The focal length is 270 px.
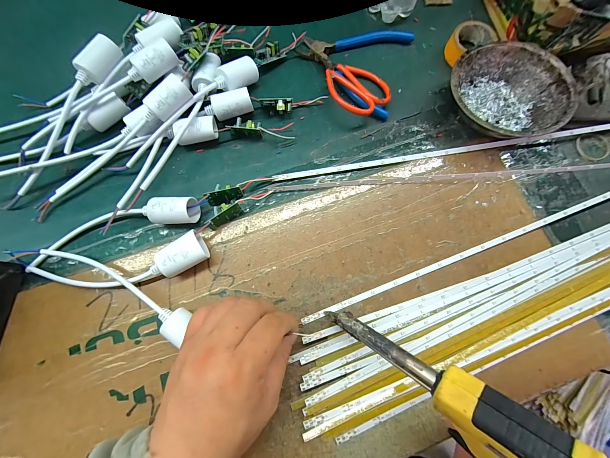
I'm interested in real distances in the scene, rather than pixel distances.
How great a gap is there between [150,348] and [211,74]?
0.298 metres

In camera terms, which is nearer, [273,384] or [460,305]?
[273,384]

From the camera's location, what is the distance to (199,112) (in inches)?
11.92

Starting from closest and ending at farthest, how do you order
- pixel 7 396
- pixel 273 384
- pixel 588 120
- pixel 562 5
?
pixel 273 384 → pixel 7 396 → pixel 562 5 → pixel 588 120

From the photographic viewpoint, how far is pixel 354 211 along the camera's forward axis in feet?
0.952

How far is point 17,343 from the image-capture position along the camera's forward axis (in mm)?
256

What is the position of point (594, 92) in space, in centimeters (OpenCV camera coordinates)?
(34.7, -16.3, 32.0)

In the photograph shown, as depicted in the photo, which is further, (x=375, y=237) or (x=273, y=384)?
(x=375, y=237)

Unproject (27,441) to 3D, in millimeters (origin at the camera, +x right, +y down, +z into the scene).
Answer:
(-243, 186, 234)

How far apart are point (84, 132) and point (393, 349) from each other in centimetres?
39.1

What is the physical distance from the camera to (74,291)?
0.870 ft

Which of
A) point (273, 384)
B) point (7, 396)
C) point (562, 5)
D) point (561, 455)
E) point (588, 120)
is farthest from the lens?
point (588, 120)

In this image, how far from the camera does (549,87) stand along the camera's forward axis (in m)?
0.308

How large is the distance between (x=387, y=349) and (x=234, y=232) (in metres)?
0.183

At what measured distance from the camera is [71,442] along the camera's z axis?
233 mm

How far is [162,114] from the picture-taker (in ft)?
0.909

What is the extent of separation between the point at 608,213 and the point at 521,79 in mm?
183

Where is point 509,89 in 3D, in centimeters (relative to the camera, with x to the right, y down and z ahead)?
(25.3, -17.3, 33.0)

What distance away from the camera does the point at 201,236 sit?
0.279 metres

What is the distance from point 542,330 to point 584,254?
3.64 inches

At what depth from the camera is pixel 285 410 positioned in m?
0.242

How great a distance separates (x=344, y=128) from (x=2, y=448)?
0.449 meters

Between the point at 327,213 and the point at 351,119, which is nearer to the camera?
the point at 327,213
